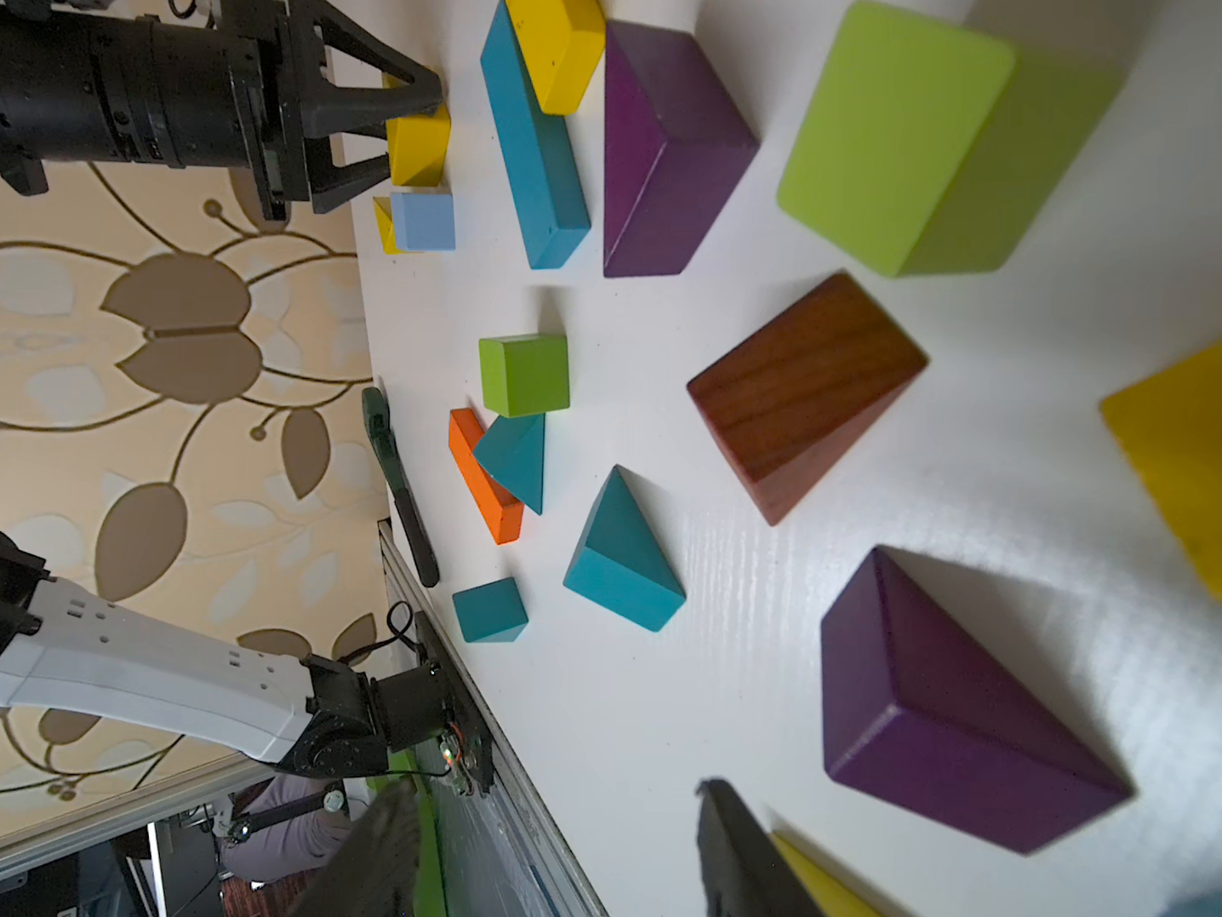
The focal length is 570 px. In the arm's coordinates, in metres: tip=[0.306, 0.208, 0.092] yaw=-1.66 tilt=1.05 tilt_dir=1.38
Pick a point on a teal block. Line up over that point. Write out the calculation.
Teal block: pixel (509, 453)
Where the gripper would land: (830, 673)
Error right in the image ≈ -0.177 m
Error up in the image ≈ -0.004 m
Image right, in the arm's axes = (cos(yaw), sin(yaw)) = (cos(-1.66), sin(-1.66)) = (-0.089, -0.996)
Image up, in the arm's axes = (-sin(yaw), cos(yaw)) = (0.996, -0.089)
Move = error right × image right + error up × image up = -0.177 × (-0.089, -0.996) + (-0.004) × (0.996, -0.089) = (0.012, 0.177) m
Target = tip + move = (0.306, 0.208) + (0.012, 0.177) = (0.318, 0.385) m
Length of the move = √(0.012² + 0.177²) = 0.177 m
Lined up before moving (within 0.02 m)? 0.177 ≥ 0.02, so no
